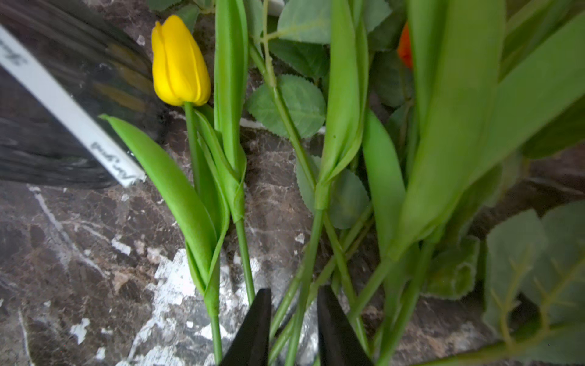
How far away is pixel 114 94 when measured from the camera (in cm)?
11.2

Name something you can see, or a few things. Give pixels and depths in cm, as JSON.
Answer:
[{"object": "yellow tulip", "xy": [179, 64], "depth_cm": 11.9}]

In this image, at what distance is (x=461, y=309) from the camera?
123mm

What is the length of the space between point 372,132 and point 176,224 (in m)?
0.145

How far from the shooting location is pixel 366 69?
0.318 feet

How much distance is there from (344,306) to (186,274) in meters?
0.113

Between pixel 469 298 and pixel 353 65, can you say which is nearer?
pixel 353 65

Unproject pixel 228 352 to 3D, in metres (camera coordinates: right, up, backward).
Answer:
(-0.020, -0.049, -0.064)

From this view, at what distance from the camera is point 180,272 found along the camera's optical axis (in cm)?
15.0

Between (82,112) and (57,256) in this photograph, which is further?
(57,256)

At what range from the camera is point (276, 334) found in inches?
5.30

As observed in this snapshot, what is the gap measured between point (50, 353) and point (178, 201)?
182mm

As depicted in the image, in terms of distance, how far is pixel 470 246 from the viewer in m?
0.099

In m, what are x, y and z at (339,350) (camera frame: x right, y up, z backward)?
(0.015, -0.048, -0.063)

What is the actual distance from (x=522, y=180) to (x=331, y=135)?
0.402 feet

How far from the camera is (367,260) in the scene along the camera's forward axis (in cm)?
13.1

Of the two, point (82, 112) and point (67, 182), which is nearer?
point (82, 112)

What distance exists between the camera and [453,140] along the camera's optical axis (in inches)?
3.04
